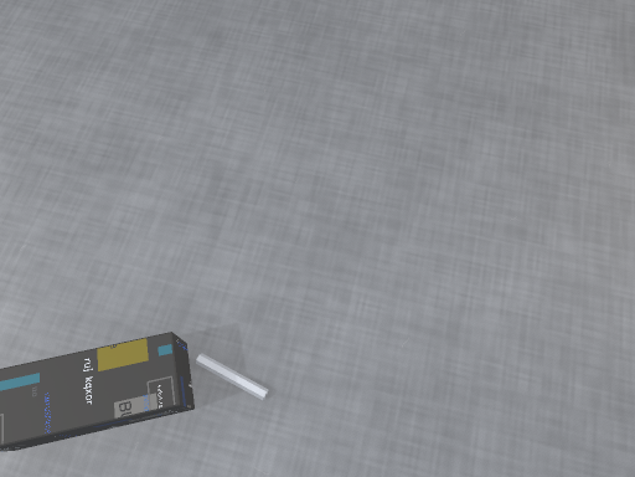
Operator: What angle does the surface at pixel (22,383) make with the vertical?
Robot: 90°
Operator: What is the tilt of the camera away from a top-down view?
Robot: 22°
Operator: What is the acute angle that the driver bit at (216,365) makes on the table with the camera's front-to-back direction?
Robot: 63°
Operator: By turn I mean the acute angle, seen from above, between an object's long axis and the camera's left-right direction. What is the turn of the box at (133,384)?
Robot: 13°
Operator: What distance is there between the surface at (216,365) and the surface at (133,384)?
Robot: 0.05 m
